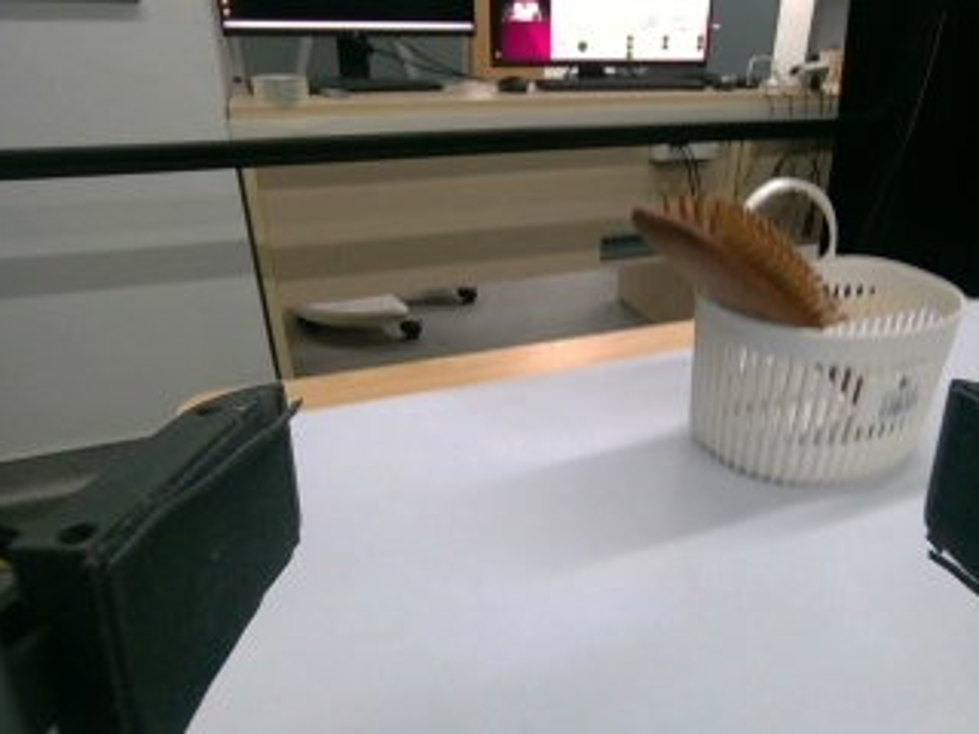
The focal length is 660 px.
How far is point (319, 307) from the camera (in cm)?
200.2
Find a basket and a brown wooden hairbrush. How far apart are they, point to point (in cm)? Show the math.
Basket: pixel (812, 396), depth ≈ 35.3 cm
Brown wooden hairbrush: pixel (720, 240), depth ≈ 31.4 cm
Difference across the image ≈ 9.7 cm
Depth difference = 35.3 − 31.4 = 3.9 cm
Straight-line distance = √(difference across the image² + depth difference²) = √(9.7² + 3.9²) = 10.5 cm
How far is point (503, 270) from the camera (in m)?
1.618
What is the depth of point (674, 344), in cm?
60.8
